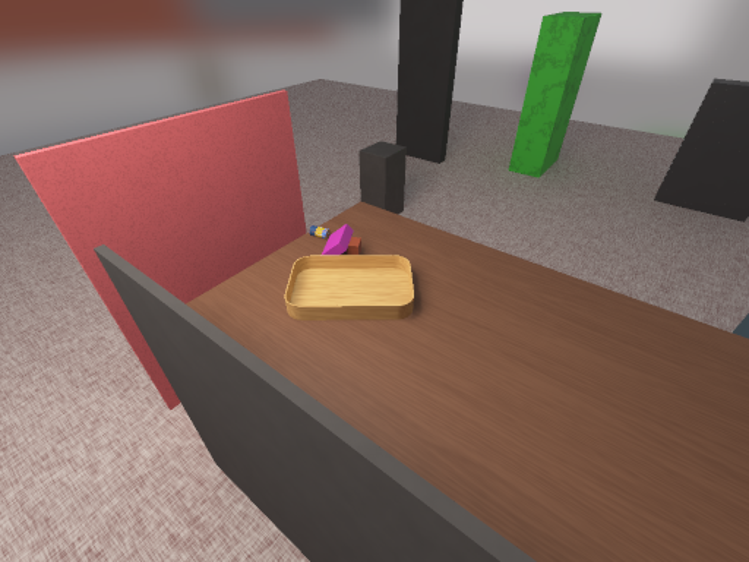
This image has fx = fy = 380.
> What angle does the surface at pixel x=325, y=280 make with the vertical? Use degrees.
90
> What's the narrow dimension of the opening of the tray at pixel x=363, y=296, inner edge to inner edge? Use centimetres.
20.2
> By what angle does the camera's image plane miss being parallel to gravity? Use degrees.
39
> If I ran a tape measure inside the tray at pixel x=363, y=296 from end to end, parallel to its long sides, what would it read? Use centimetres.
30.9
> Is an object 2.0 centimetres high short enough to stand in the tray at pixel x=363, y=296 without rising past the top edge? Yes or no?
yes
